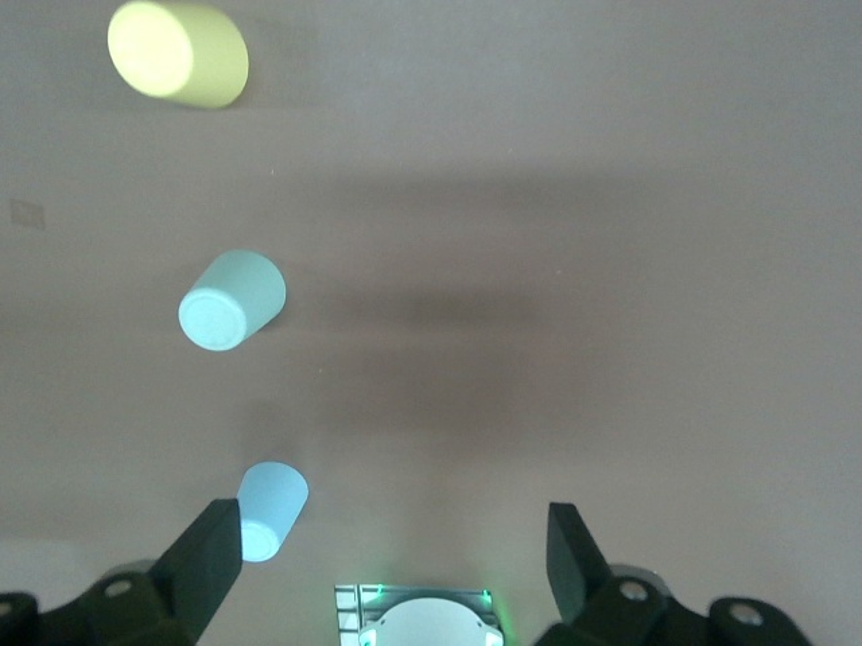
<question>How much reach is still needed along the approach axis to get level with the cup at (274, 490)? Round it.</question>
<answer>0.37 meters.</answer>
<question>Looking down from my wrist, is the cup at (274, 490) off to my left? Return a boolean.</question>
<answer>True</answer>
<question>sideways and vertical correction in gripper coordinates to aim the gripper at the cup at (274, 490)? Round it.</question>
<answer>Left: 0.16 meters, down: 0.16 meters.</answer>
